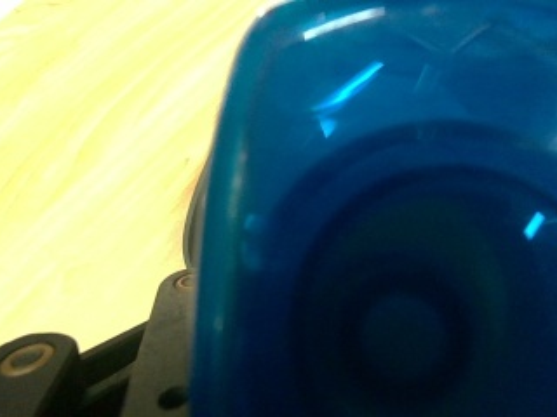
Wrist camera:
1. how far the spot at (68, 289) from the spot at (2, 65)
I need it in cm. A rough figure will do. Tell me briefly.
Roughly 18 centimetres in a straight line.
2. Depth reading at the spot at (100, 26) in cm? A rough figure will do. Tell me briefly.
30 centimetres.
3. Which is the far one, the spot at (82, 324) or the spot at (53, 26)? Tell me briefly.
Looks like the spot at (53, 26).
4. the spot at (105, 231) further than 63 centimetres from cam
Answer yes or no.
No.
